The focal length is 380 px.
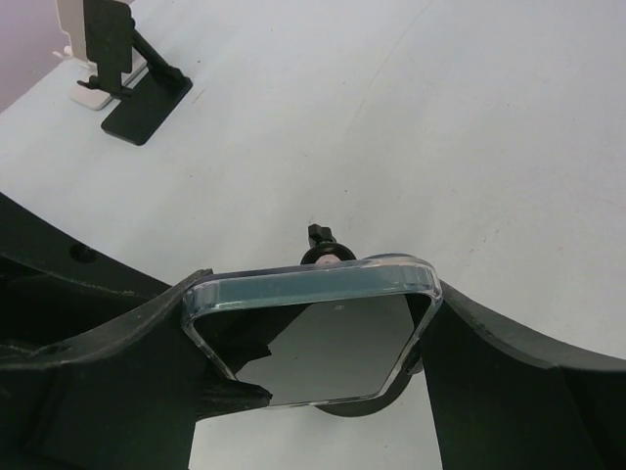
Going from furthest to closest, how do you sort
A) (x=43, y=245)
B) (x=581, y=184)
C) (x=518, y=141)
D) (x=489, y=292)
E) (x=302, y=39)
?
(x=302, y=39) → (x=518, y=141) → (x=581, y=184) → (x=489, y=292) → (x=43, y=245)

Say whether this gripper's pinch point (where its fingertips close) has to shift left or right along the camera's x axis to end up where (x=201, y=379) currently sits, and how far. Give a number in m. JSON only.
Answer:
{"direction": "left", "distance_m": 0.036}

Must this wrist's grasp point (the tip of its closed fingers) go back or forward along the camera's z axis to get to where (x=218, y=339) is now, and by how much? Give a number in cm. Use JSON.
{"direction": "back", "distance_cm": 2.8}

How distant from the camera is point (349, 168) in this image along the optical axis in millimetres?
413

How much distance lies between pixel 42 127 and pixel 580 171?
0.645m

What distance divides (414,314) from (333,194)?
0.291m

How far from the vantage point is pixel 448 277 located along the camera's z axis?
1.137 feet

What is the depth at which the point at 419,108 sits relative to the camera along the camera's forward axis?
1.439ft

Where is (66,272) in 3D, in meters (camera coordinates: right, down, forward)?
(-0.088, 0.012, 0.132)

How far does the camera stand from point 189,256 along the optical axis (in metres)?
0.392

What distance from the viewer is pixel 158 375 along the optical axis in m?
0.091

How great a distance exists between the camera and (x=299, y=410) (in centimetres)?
31.5

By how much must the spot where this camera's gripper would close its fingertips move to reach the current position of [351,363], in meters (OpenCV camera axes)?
(0.015, 0.034, 0.005)

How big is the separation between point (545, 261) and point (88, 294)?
1.154 ft

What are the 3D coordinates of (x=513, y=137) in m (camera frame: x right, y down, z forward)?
(0.208, -0.107, 0.405)

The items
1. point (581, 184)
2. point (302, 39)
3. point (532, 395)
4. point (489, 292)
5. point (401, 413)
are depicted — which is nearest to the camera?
point (532, 395)

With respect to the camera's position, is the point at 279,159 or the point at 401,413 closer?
the point at 401,413

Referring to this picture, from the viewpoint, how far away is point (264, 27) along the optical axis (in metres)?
0.538

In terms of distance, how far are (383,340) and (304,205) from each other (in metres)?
0.277

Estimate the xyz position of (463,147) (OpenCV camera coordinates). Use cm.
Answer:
(15.6, -9.7, 40.7)

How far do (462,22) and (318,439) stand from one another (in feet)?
1.693

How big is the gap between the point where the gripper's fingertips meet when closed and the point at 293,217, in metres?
0.250

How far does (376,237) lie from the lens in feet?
1.227

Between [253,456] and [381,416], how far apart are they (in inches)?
4.24

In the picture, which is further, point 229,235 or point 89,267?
point 229,235

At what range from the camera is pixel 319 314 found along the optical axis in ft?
0.372

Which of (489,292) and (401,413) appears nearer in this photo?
(401,413)
